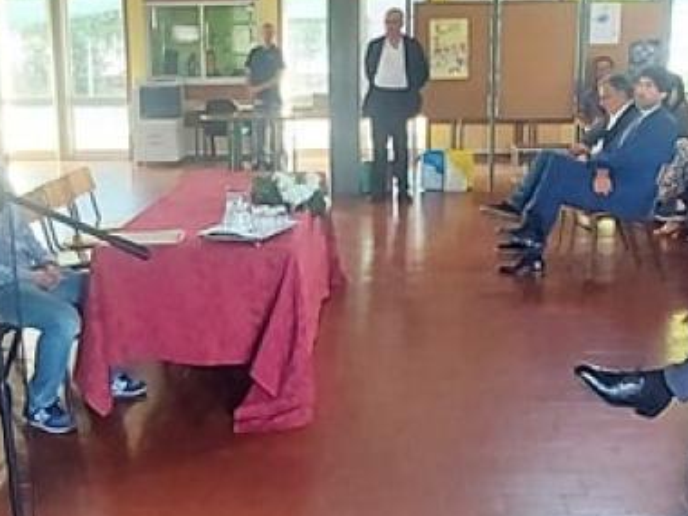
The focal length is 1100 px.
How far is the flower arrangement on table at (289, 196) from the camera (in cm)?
449.6
